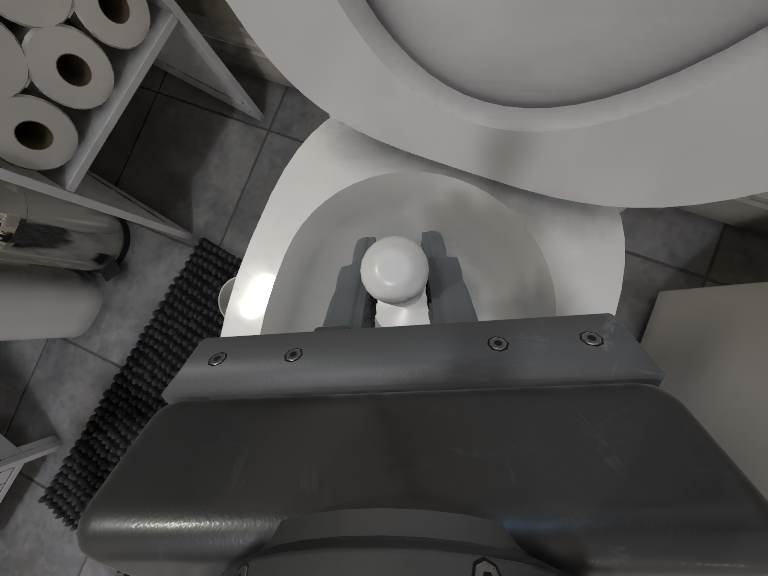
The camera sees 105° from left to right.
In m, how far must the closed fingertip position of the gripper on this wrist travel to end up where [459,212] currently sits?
0.21

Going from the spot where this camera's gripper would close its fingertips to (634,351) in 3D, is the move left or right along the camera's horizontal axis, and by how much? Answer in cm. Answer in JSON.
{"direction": "right", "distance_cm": 4.5}

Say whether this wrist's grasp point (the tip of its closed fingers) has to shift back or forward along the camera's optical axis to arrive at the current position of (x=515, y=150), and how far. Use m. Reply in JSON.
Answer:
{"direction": "forward", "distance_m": 0.053}

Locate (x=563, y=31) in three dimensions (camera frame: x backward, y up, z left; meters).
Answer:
(-0.151, 0.132, -0.092)

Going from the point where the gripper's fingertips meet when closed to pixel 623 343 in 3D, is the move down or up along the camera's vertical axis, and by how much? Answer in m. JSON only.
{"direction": "down", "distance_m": 0.033}

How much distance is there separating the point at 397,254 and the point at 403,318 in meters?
0.25

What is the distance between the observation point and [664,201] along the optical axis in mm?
205

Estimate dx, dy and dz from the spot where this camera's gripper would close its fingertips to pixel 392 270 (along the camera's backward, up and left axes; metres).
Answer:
(0.066, -0.015, 0.006)

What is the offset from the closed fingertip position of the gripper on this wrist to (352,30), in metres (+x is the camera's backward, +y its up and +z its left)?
(-0.012, 0.132, 0.028)

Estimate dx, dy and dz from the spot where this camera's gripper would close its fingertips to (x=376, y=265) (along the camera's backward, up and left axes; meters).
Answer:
(0.065, -0.013, 0.011)

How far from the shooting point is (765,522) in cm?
3.9

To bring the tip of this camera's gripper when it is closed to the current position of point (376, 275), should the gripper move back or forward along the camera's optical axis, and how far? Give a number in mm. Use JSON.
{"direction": "back", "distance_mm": 65}

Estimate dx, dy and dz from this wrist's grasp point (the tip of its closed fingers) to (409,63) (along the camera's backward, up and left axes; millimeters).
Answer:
(-35, 130, -8)

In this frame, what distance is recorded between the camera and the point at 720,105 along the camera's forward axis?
13.6cm

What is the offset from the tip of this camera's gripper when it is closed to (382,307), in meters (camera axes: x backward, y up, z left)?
(-0.182, -0.044, 0.011)

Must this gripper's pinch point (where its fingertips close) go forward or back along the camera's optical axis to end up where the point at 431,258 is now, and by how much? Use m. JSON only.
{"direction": "back", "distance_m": 0.031}

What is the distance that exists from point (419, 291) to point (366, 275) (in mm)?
19

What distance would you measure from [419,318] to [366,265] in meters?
0.24

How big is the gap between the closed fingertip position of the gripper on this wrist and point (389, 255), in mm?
67

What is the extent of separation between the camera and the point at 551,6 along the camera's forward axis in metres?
0.14
